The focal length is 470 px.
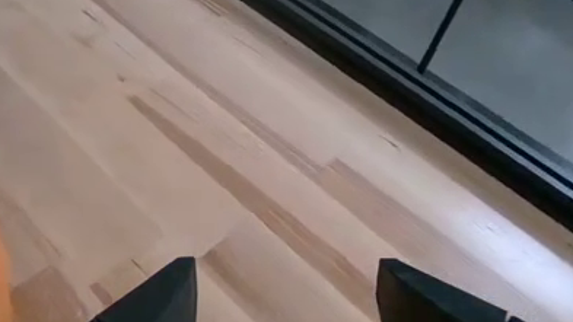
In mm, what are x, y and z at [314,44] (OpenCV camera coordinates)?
(19, -85, 360)

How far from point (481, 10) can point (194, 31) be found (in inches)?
82.91

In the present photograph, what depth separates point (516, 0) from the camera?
2268 millimetres

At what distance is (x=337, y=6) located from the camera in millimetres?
2221

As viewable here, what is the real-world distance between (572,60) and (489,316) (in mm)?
2282

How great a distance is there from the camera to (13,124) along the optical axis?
262 millimetres

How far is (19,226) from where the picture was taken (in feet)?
0.727

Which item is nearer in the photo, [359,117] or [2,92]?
[2,92]

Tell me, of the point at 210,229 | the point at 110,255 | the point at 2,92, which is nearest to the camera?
the point at 110,255

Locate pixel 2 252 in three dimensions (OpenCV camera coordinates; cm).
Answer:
(-9.8, 3.2, 15.5)

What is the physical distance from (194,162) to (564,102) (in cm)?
191.5

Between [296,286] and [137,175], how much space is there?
0.105 meters

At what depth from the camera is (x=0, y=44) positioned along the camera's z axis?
30.2 centimetres

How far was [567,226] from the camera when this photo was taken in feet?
0.970

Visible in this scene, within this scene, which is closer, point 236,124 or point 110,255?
point 110,255

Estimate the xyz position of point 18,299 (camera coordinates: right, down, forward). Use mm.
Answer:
(-120, 62, 199)

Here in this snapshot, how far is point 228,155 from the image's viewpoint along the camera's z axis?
0.916ft

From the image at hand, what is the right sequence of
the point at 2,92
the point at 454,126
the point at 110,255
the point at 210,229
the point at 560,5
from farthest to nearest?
1. the point at 560,5
2. the point at 454,126
3. the point at 2,92
4. the point at 210,229
5. the point at 110,255

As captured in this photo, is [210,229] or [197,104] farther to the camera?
[197,104]

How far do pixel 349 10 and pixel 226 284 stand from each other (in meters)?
2.138

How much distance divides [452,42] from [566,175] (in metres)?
1.812

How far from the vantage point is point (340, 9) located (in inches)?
86.87

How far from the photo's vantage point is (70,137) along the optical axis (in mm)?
264
